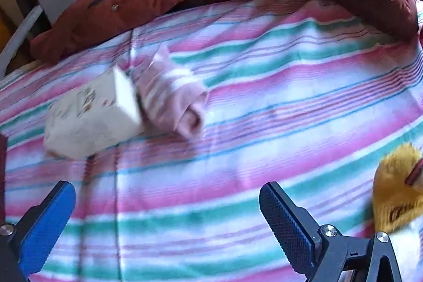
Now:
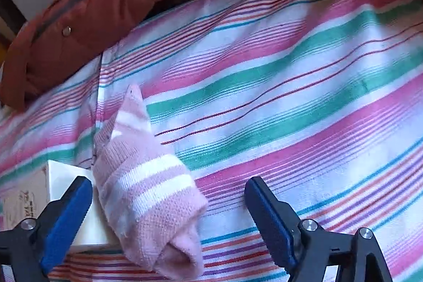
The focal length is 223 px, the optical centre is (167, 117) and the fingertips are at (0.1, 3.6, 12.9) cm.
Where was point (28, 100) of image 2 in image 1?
[62, 56]
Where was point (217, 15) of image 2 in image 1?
[216, 16]
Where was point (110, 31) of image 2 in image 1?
[144, 14]
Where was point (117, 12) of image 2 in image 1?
[152, 3]
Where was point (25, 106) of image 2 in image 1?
[58, 60]
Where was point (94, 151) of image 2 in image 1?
[131, 78]
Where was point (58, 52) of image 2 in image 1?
[104, 21]
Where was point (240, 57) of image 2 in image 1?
[227, 38]
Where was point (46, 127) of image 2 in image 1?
[78, 74]
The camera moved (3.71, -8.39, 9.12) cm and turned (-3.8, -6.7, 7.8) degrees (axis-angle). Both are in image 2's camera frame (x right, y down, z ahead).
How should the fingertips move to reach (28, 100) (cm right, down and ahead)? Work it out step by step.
Same point in image 1: (62, 56)
Lens distortion: too large to triangulate
Estimated depth ≈ 26.2 cm
Right of the camera ≈ -19.1 cm
Down from the camera ≈ -2.4 cm
Offset = (right, down, depth) − fingertips = (-19.1, -2.4, 26.2) − (0.1, 3.6, 12.9) = (-19.2, -6.0, 13.3) cm
Between the fingers? no
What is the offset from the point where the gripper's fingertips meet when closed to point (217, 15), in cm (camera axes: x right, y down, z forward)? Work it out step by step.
Same point in image 1: (216, 16)
Lens distortion: too large to triangulate
Estimated depth ≈ 18.4 cm
Right of the camera ≈ 4.6 cm
Down from the camera ≈ -9.3 cm
Offset = (right, down, depth) − fingertips = (4.6, -9.3, 18.4) − (0.1, 3.6, 12.9) = (4.5, -12.9, 5.5) cm
Between the fingers? no
